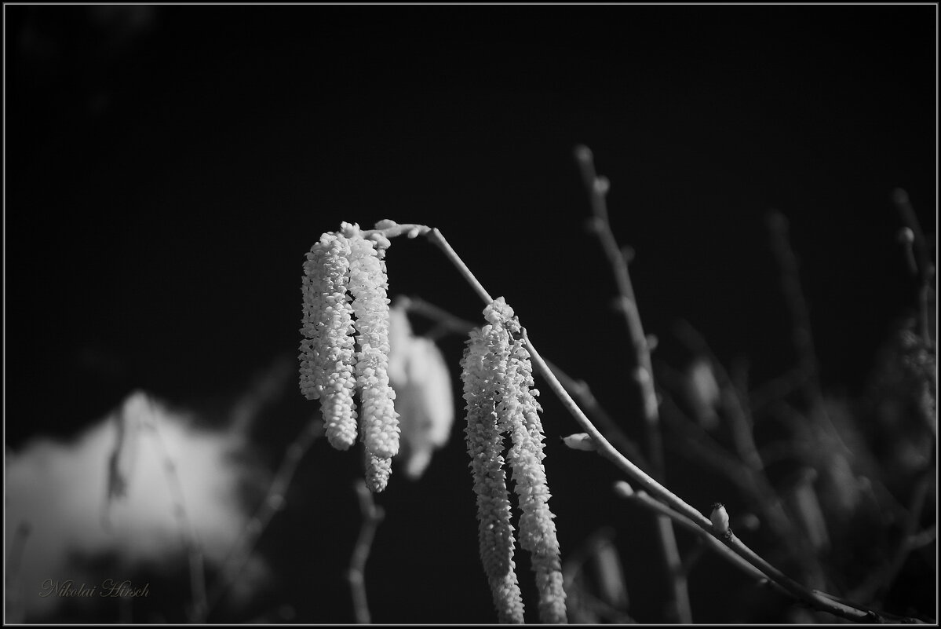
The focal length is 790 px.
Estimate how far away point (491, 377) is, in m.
0.14
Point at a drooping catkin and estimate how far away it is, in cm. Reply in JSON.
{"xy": [490, 473], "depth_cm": 14.5}
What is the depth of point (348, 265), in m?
0.15
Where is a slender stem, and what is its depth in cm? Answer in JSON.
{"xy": [660, 488], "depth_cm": 14.3}
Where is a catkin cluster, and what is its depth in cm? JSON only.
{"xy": [350, 345], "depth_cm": 14.4}
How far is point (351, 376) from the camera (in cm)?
14.6
